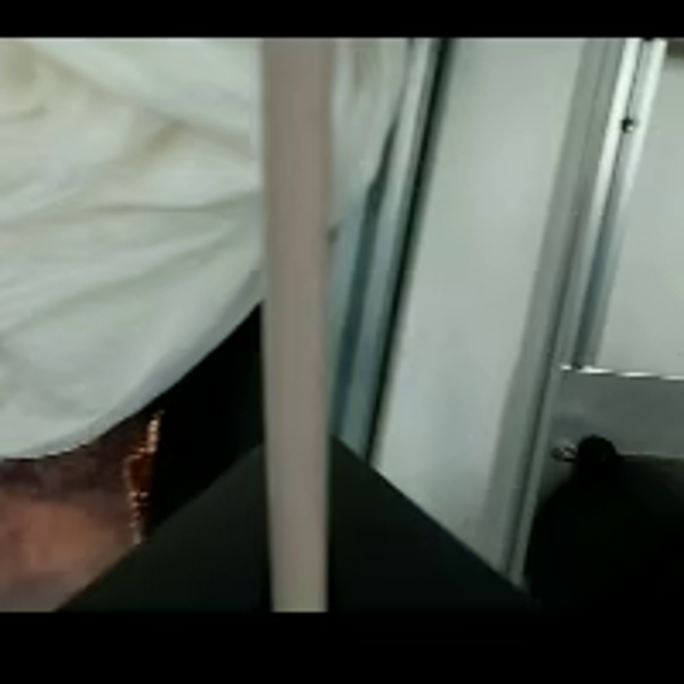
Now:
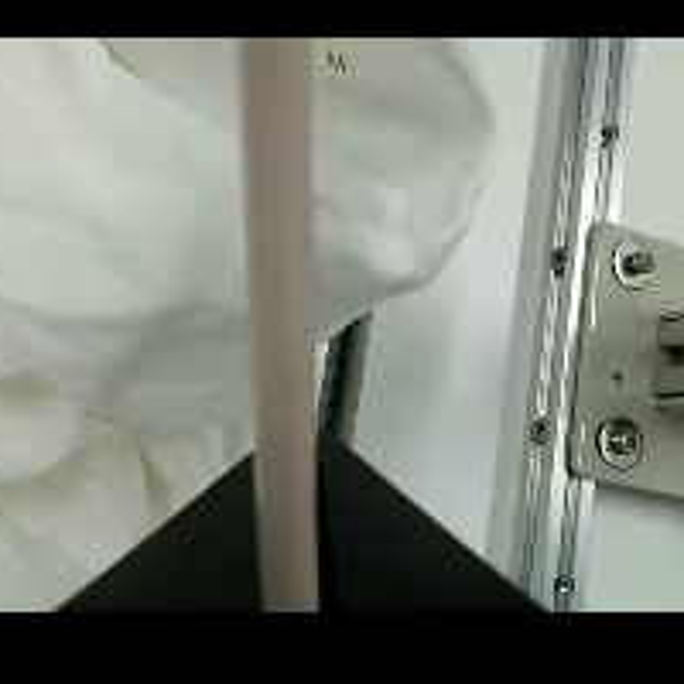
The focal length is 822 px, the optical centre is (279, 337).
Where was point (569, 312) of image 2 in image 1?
out of view
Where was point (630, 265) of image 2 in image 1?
out of view
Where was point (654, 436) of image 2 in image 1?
out of view
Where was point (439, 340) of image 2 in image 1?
out of view
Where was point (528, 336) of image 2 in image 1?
out of view
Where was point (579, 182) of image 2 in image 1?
out of view
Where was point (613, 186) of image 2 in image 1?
out of view
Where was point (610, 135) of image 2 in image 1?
out of view
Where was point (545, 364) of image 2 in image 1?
out of view
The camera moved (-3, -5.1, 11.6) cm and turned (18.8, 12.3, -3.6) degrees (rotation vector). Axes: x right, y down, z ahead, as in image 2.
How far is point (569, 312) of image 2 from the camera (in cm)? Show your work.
In image 1: out of view, so can't triangulate
Estimated depth ≈ 31.5 cm
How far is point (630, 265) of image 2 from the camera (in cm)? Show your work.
In image 1: out of view, so can't triangulate
Estimated depth ≈ 31.8 cm
